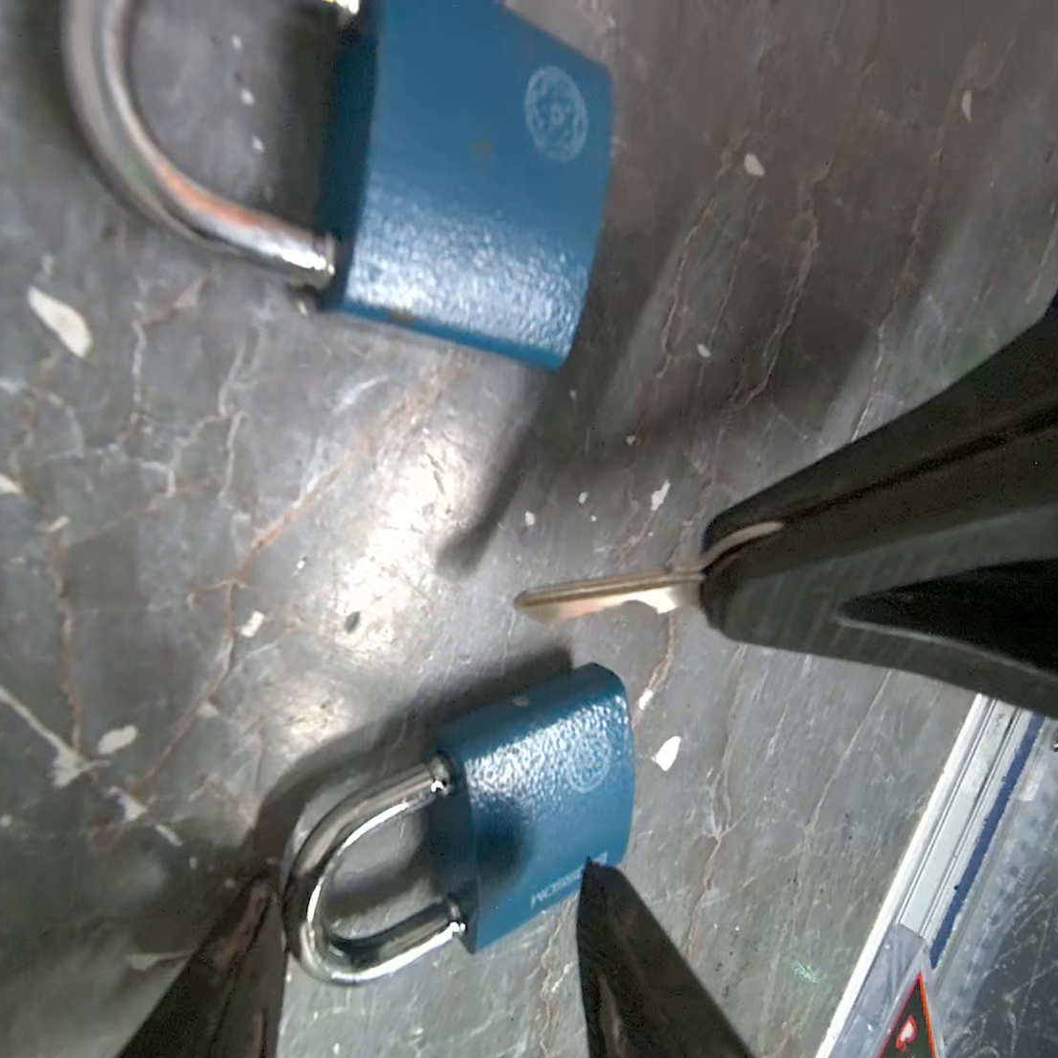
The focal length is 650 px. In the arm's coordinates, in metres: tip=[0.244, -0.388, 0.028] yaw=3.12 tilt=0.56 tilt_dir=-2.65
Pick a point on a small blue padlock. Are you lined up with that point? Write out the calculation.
Small blue padlock: pixel (543, 789)
Where the gripper would land: (383, 854)
Error right in the image: about 0.022 m
Error up in the image: about 0.011 m
Image right, in the arm's axes = (cos(yaw), sin(yaw)) = (cos(3.12), sin(3.12)) = (-1.000, 0.022)
Image up, in the arm's axes = (-sin(yaw), cos(yaw)) = (-0.022, -1.000)
Move = error right * image right + error up * image up = 0.022 * (-1.000, 0.022) + 0.011 * (-0.022, -1.000) = (-0.022, -0.011) m
Goal = tip + move = (0.244, -0.388) + (-0.022, -0.011) = (0.222, -0.399) m
Length of the move = sqrt((-0.022)^2 + (-0.011)^2) = 0.025 m
Lined up (within 0.02 m)? 0.025 >= 0.02, so no
